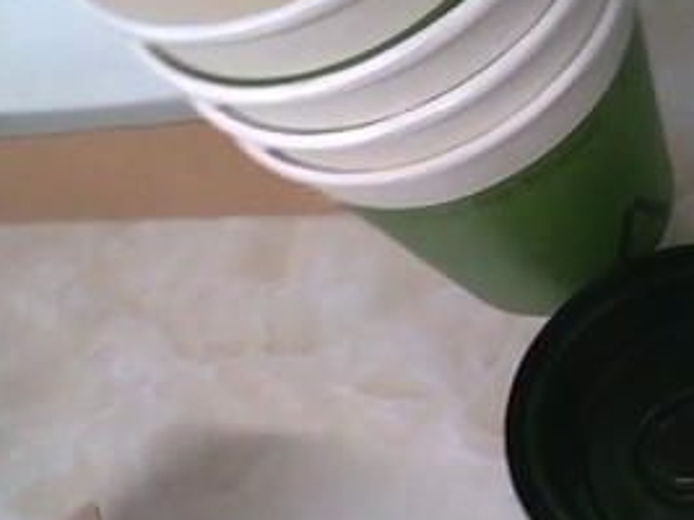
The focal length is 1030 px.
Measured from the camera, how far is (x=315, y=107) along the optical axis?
17.1 cm

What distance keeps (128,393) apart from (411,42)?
0.707 ft

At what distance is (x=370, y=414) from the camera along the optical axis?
298 mm

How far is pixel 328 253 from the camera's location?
0.329m

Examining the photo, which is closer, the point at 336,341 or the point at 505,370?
the point at 505,370

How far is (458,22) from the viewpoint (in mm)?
158

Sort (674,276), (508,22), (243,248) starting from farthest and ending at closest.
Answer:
(243,248) → (674,276) → (508,22)

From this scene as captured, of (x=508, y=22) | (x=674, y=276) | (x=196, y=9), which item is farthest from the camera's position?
(x=674, y=276)

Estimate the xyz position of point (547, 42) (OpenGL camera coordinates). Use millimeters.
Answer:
(34, 36, -174)

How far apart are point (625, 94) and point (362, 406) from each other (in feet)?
0.435

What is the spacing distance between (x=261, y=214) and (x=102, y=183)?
0.049m

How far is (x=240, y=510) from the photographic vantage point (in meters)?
0.306

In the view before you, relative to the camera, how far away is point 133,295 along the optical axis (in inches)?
14.17

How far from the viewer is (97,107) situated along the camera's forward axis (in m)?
0.389

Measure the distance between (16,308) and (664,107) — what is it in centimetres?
23.3

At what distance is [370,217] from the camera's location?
21.8 centimetres

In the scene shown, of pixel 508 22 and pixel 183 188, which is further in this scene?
pixel 183 188

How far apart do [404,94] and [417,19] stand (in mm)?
15

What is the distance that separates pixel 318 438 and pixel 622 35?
158 mm

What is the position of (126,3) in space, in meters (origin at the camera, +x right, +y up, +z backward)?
(-0.034, 0.039, -0.175)

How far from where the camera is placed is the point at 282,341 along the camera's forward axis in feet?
1.061

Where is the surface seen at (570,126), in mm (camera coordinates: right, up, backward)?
(42, 25, -193)

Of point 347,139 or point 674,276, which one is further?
point 674,276
